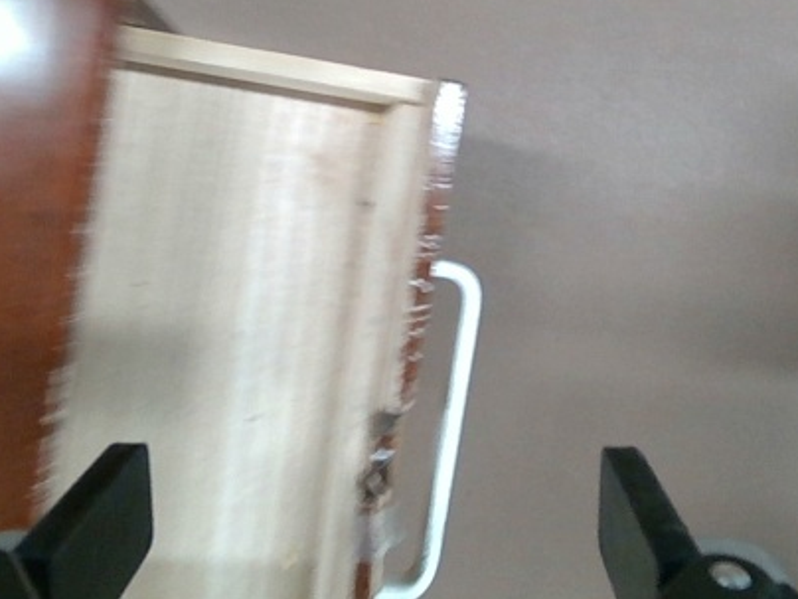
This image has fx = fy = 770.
Would the gripper have to move left or right to meet the drawer seen at (249, 327)? Reply in plain English.
Answer: From the hand's current position, the drawer seen at (249, 327) is to the left.
In the approach direction, what's the distance between the fingertips and the drawer seen at (249, 327)? Reply in plain English.
Answer: Moving straight along its axis, the tool tip reaches the level of the drawer seen at (249, 327) after 195 millimeters.
